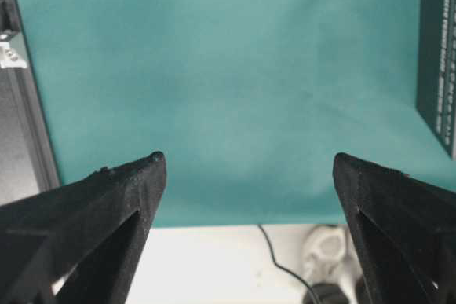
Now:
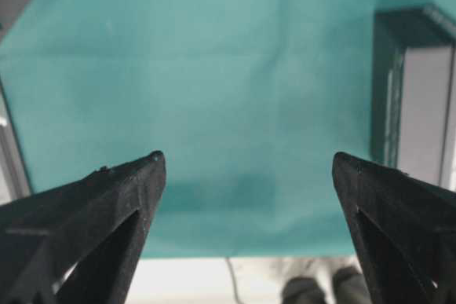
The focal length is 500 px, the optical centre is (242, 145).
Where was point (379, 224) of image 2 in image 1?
on the gripper
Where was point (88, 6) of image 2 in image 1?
out of view
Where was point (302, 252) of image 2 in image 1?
hidden
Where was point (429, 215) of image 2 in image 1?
on the gripper
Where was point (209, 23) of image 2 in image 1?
out of view
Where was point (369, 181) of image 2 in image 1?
on the gripper
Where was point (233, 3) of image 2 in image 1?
out of view
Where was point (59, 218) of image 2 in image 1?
on the gripper
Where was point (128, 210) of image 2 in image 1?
on the gripper
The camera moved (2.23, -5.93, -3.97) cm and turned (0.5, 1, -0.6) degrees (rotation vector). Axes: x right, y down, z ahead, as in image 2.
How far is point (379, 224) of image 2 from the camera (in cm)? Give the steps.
In image 1: it moves with the camera, so can't triangulate
Depth by eye: about 12.0 cm
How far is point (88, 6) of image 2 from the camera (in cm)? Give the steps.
In image 1: out of view, so can't triangulate
Depth by eye: about 39.4 cm
